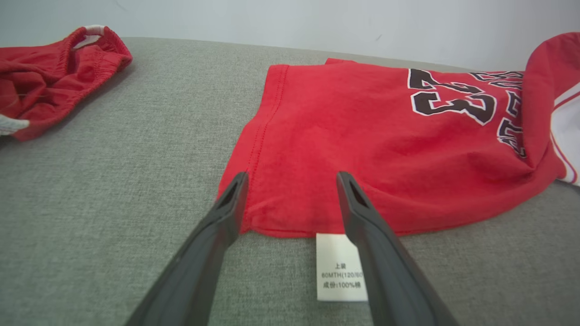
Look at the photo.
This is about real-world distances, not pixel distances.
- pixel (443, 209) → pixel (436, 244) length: 2.1 cm
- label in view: yes
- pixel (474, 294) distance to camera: 11.5 cm
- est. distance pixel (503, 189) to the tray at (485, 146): not in frame
